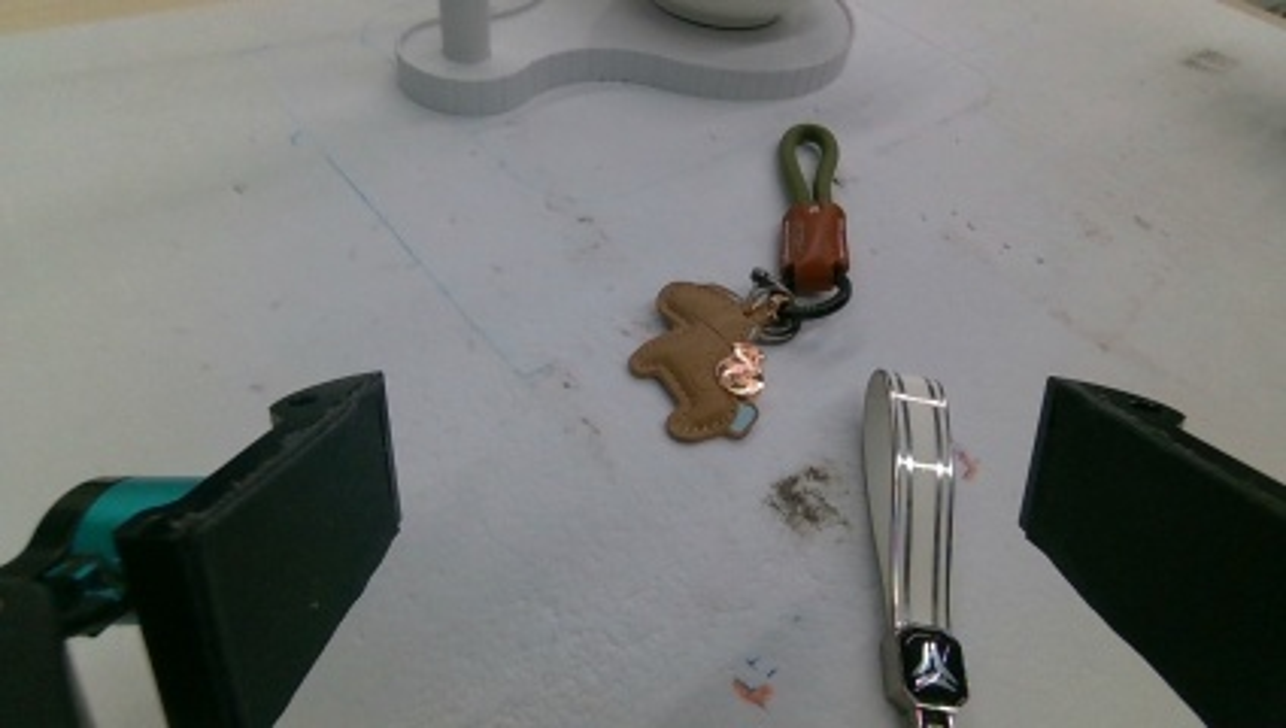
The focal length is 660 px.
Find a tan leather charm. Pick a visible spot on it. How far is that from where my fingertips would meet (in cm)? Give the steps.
Where the fingertips would meet: at (699, 407), depth ~ 11.4 cm
Tan leather charm: at (702, 359), depth ~ 20.1 cm
Forward = object depth - fingertip depth = 20.1 - 11.4 = 8.7 cm
Right of the fingertips ~ 0.8 cm
Down from the fingertips ~ -0.9 cm
Distance = sqrt(forward**2 + right**2 + down**2) = sqrt(8.7**2 + 0.8**2 + (-0.9)**2) = 8.8 cm
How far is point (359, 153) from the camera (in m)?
0.248
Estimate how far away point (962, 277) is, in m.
0.254
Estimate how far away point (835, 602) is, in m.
0.165
